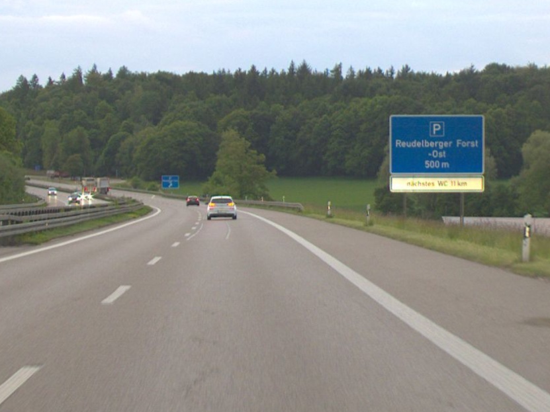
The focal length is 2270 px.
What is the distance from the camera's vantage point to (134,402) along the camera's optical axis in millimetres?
16213

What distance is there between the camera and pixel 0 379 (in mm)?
18342

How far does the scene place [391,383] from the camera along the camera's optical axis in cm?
1766

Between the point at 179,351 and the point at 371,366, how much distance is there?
2622 millimetres

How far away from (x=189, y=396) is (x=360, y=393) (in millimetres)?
1294

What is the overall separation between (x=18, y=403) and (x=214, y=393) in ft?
5.32

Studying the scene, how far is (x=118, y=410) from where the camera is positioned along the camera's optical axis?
51.1 feet

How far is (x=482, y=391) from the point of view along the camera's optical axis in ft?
56.2

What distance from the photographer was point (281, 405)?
52.6ft

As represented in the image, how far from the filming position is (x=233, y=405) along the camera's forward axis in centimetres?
1612

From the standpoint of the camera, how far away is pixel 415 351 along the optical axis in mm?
21221

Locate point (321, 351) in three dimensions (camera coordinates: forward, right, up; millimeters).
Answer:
(21159, 438, -1349)

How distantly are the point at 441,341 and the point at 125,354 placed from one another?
3.46m

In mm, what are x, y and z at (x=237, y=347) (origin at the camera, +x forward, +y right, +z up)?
(21994, -362, -1363)

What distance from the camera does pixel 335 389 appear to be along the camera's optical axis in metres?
17.2

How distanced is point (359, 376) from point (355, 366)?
0.86m

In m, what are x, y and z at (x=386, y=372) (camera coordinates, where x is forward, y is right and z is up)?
(18.76, 0.93, -1.37)

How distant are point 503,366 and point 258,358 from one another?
229 centimetres
